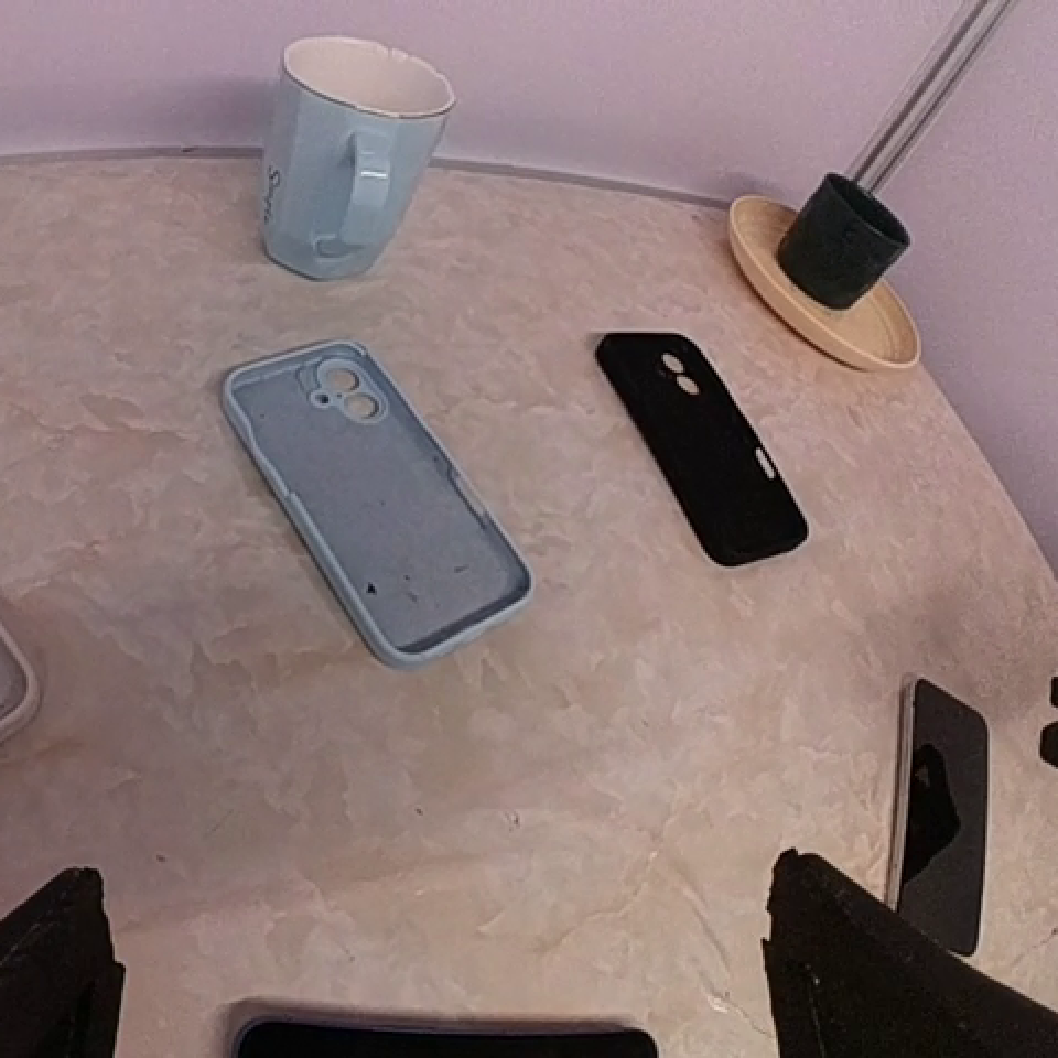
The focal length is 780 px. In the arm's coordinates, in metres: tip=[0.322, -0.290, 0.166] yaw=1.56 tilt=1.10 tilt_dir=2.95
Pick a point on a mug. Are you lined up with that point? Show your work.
Mug: pixel (340, 157)
Where the gripper would land, going straight down: (278, 966)
Offset right in the picture ≈ -0.014 m (as if seen from straight overhead; perspective puts the point's pixel right of the landing spot)
Offset up in the picture ≈ 0.302 m
Picture right, in the arm's axes = (cos(yaw), sin(yaw)) = (cos(1.56), sin(1.56)) = (0.011, 1.000)
Picture up, in the arm's axes = (-sin(yaw), cos(yaw)) = (-1.000, 0.011)
Move = offset right × picture right + offset up × picture up = -0.014 × (0.011, 1.000) + 0.302 × (-1.000, 0.011) = (-0.302, -0.011) m
Goal = tip + move = (0.322, -0.290) + (-0.302, -0.011) = (0.020, -0.301) m
Distance to move = √((-0.302)² + (-0.011)²) = 0.302 m
Lined up (within 0.02 m)? 0.302 ≥ 0.02, so no
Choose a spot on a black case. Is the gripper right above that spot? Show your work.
Black case: pixel (702, 444)
Where the gripper would land, going straight down: (278, 966)
Offset right in the picture ≈ 0.210 m
Offset up in the picture ≈ 0.260 m
Picture right, in the arm's axes = (cos(yaw), sin(yaw)) = (cos(1.56), sin(1.56)) = (0.011, 1.000)
Picture up, in the arm's axes = (-sin(yaw), cos(yaw)) = (-1.000, 0.011)
Move = offset right × picture right + offset up × picture up = 0.210 × (0.011, 1.000) + 0.260 × (-1.000, 0.011) = (-0.258, 0.213) m
Goal = tip + move = (0.322, -0.290) + (-0.258, 0.213) = (0.064, -0.077) m
Distance to move = √((-0.258)² + 0.213²) = 0.335 m
Lined up (within 0.02 m)? 0.335 ≥ 0.02, so no
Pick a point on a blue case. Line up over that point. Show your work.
Blue case: pixel (380, 499)
Where the gripper would land, going straight down: (278, 966)
Offset right in the picture ≈ 0.030 m
Offset up in the picture ≈ 0.184 m
Picture right, in the arm's axes = (cos(yaw), sin(yaw)) = (cos(1.56), sin(1.56)) = (0.011, 1.000)
Picture up, in the arm's axes = (-sin(yaw), cos(yaw)) = (-1.000, 0.011)
Move = offset right × picture right + offset up × picture up = 0.030 × (0.011, 1.000) + 0.184 × (-1.000, 0.011) = (-0.184, 0.032) m
Goal = tip + move = (0.322, -0.290) + (-0.184, 0.032) = (0.138, -0.258) m
Distance to move = √((-0.184)² + 0.032²) = 0.187 m
Already lined up (within 0.02 m)? 0.187 ≥ 0.02, so no
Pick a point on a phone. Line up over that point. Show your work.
Phone: pixel (944, 794)
Where the gripper would land, going straight down: (278, 966)
Offset right in the picture ≈ 0.333 m
Offset up in the picture ≈ 0.059 m
Picture right, in the arm's axes = (cos(yaw), sin(yaw)) = (cos(1.56), sin(1.56)) = (0.011, 1.000)
Picture up, in the arm's axes = (-sin(yaw), cos(yaw)) = (-1.000, 0.011)
Move = offset right × picture right + offset up × picture up = 0.333 × (0.011, 1.000) + 0.059 × (-1.000, 0.011) = (-0.055, 0.334) m
Goal = tip + move = (0.322, -0.290) + (-0.055, 0.334) = (0.267, 0.044) m
Distance to move = √((-0.055)² + 0.334²) = 0.338 m
Already lined up (within 0.02 m)? 0.338 ≥ 0.02, so no
